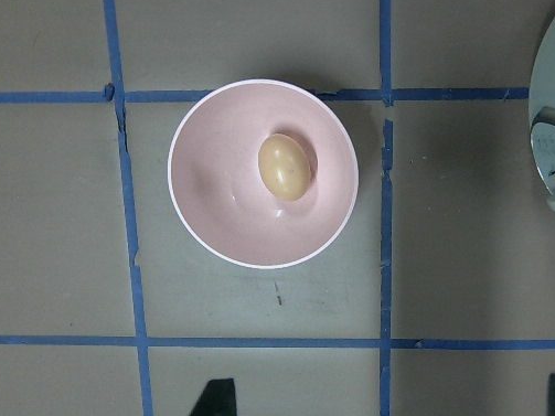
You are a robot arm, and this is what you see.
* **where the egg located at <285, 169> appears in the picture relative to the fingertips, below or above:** above
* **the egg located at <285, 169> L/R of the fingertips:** left
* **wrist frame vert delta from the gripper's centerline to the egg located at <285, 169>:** up by 60mm
